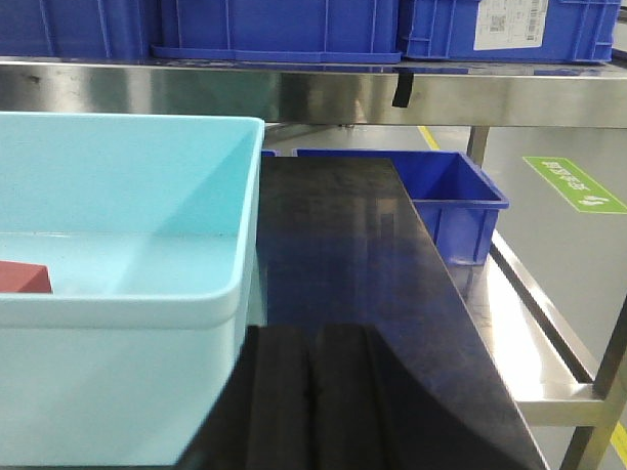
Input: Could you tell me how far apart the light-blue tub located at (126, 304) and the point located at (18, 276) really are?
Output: 156 mm
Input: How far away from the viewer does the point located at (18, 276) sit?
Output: 300 mm
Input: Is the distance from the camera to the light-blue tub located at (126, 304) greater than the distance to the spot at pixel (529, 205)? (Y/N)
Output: N
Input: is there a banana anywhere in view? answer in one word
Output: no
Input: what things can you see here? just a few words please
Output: light-blue tub, blue bins, conveyor, metal rails, green floor sticker, dark gripper
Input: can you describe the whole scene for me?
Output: a pale blue tub with something red inside sits on the left, next to a dark, shiny conveyor-like surface with a metal rail along its side. behind it are blue bins, some of them up on a metal rail or conveyor running across the back. the floor on the right is grey with yellow lines and a green sticker, and a dark gripper pokes in from the bottom.
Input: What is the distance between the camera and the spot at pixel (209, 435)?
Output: 79 mm
